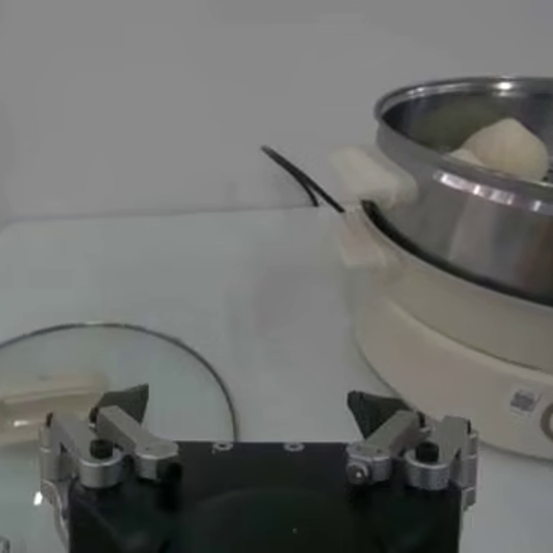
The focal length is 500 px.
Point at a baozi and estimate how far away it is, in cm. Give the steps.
Location: (505, 146)
Opposite edges: (472, 134), (548, 158)
Apparent size = √((548 - 472)² + (158 - 134)²) = 80 px
Physical size ≈ 6.8 cm
Distance = focal length × physical size / apparent size = 500 × 6.8 / 80 = 42.5 cm
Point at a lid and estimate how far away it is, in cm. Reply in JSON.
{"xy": [27, 427], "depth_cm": 36.2}
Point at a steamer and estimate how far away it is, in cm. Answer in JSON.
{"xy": [537, 227], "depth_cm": 29.7}
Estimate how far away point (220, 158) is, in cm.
68.8
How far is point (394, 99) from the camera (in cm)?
42.7
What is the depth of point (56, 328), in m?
0.502
